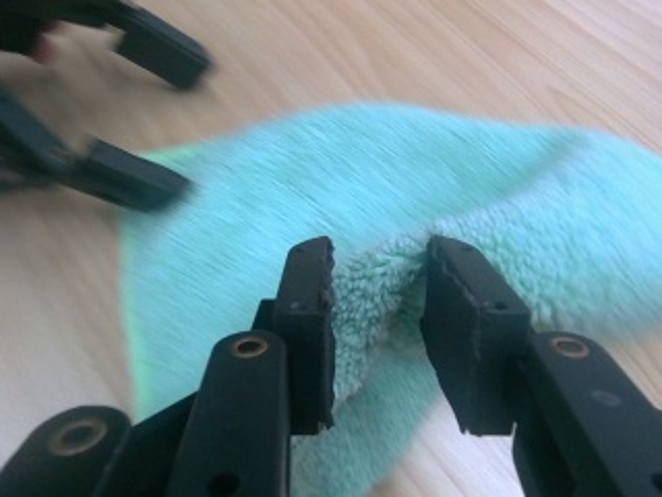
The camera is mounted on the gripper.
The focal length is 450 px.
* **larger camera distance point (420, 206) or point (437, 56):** point (437, 56)
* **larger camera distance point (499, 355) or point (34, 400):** point (34, 400)
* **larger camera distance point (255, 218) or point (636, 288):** point (255, 218)
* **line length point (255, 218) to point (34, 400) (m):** 0.10
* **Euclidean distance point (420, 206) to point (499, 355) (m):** 0.12
